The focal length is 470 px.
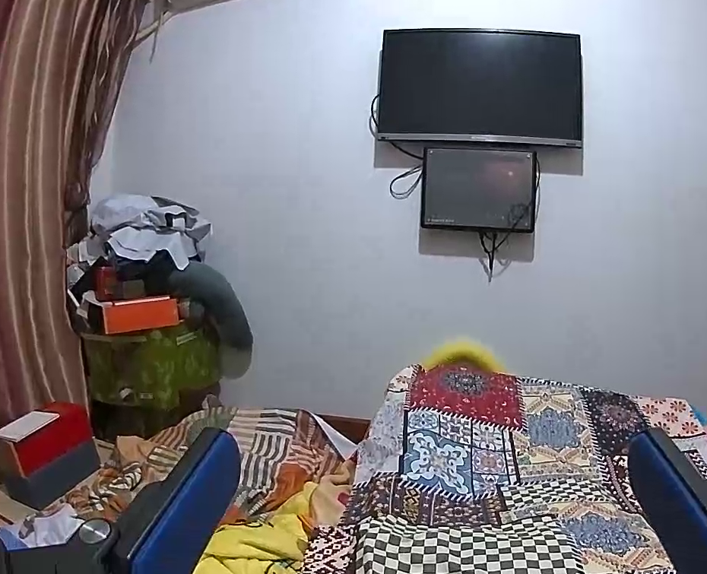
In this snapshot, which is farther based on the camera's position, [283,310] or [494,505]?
[283,310]

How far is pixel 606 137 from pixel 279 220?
1.281 metres

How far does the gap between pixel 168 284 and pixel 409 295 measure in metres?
0.892

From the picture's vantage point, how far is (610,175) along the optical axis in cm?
146.1

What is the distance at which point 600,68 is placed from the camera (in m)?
1.419

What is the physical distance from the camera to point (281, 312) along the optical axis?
1.871 m

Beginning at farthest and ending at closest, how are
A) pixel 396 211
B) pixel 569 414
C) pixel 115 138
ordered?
pixel 115 138
pixel 396 211
pixel 569 414

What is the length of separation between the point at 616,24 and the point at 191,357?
6.802 feet

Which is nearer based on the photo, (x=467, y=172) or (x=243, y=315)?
(x=467, y=172)

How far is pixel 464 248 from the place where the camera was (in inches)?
64.84

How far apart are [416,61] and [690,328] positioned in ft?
4.764

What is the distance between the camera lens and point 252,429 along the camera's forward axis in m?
1.196

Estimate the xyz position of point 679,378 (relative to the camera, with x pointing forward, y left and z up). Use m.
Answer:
(1.468, -1.250, -0.356)

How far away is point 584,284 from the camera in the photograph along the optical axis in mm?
1540

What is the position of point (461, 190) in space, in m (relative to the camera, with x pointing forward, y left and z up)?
(1.553, -0.363, 0.334)

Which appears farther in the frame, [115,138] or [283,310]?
[115,138]

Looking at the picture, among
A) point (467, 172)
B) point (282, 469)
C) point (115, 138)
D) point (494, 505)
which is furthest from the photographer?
point (115, 138)

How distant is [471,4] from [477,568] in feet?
5.899

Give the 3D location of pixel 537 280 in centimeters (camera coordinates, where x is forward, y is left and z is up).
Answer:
(158.7, -65.6, 2.7)

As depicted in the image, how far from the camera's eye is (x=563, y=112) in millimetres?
1425

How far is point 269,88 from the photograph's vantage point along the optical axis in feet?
5.845

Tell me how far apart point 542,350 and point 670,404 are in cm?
75.2

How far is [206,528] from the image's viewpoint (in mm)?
99
